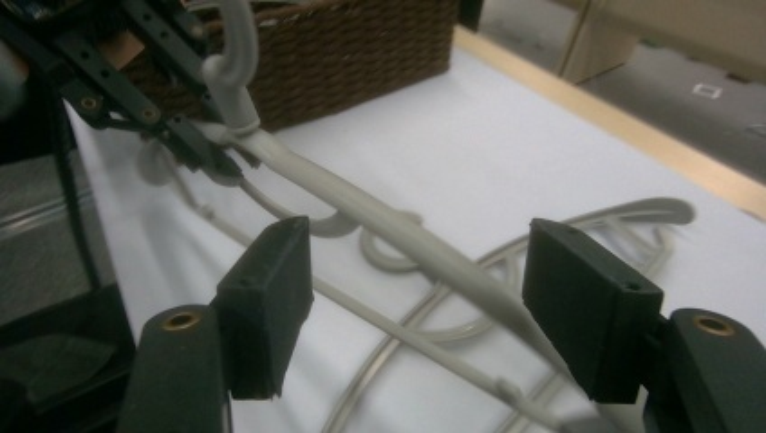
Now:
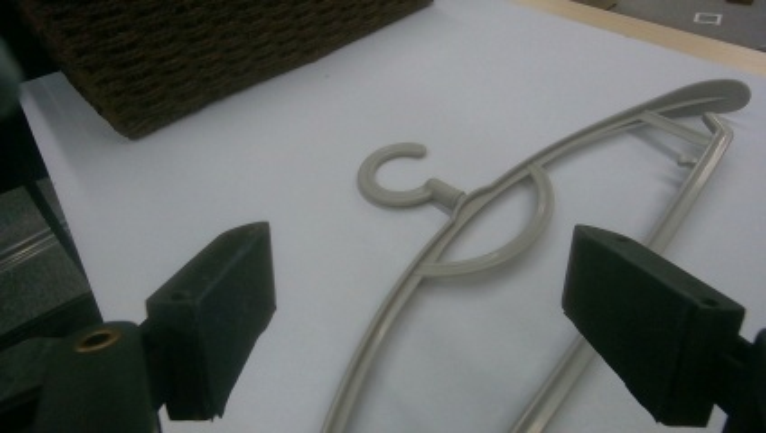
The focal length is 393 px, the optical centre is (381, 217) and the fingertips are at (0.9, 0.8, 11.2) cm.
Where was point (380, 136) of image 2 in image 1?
[383, 200]
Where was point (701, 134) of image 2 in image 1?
[649, 244]
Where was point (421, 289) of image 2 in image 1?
[400, 350]
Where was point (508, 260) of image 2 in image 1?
[472, 336]
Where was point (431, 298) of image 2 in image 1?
[407, 359]
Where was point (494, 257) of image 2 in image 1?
[462, 331]
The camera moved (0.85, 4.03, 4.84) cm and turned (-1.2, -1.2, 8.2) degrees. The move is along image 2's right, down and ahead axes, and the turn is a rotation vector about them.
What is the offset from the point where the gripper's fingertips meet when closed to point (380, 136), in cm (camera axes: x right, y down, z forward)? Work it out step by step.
In image 1: (383, 200)
Lens distortion: small
Corrected for the turn = (383, 200) rotated by (1.2, 1.2, -8.2) degrees = (388, 191)
Shift in y = 191 − 136 = 55 px
Pixels from centre = 191 − 217 = -26 px
Depth = (focal length × move down − pixels from centre × move ahead) ÷ shift = (393 × 4.03 − (-26) × 4.84) ÷ 55 = (1583.79 − (-125.84)) ÷ 55 = 1709.63 ÷ 55 = 31.1 cm
Right of the camera = (x − centre x) × depth ÷ focal length = (380 − 381) × 31.1 ÷ 393 = -0.1 cm
Down from the camera = (y − centre y) × depth ÷ focal length = (136 − 217) × 31.1 ÷ 393 = -6.4 cm
From the fingertips = (right, down, depth) − fingertips = (-0.1, -6.4, 31.1) − (0.9, 0.8, 11.2) = (-1.0, -7.2, 19.9) cm
Between the fingers? no
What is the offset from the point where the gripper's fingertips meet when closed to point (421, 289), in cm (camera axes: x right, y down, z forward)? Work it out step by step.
In image 1: (400, 350)
Lens distortion: small
Corrected for the turn = (400, 350) rotated by (1.2, 1.2, -8.2) degrees = (426, 337)
Shift in y = 337 − 289 = 48 px
Pixels from centre = 337 − 217 = 120 px
Depth = (focal length × move down − pixels from centre × move ahead) ÷ shift = (393 × 4.03 − 120 × 4.84) ÷ 48 = (1583.79 − 580.8) ÷ 48 = 1002.99 ÷ 48 = 20.9 cm
Right of the camera = (x − centre x) × depth ÷ focal length = (421 − 381) × 20.9 ÷ 393 = 2.1 cm
Down from the camera = (y − centre y) × depth ÷ focal length = (289 − 217) × 20.9 ÷ 393 = 3.8 cm
From the fingertips = (right, down, depth) − fingertips = (2.1, 3.8, 20.9) − (0.9, 0.8, 11.2) = (1.2, 3.0, 9.7) cm
Between the fingers? no
